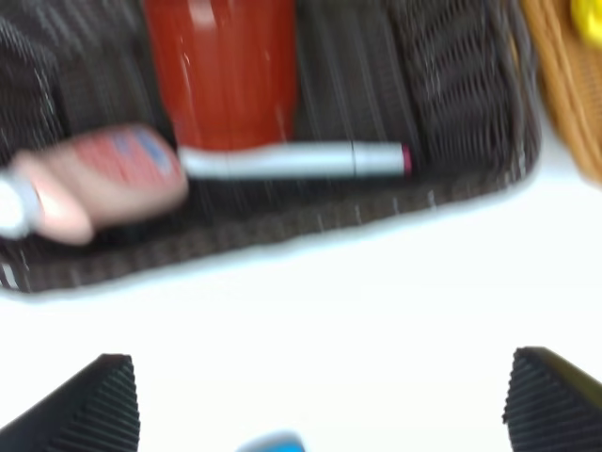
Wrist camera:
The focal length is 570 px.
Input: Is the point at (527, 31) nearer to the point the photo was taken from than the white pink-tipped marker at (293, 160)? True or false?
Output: true
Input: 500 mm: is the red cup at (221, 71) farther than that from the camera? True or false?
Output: false
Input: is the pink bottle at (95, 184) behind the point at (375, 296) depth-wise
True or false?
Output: false
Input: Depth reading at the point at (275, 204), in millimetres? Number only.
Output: 366
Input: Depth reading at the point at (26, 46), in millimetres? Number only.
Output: 349
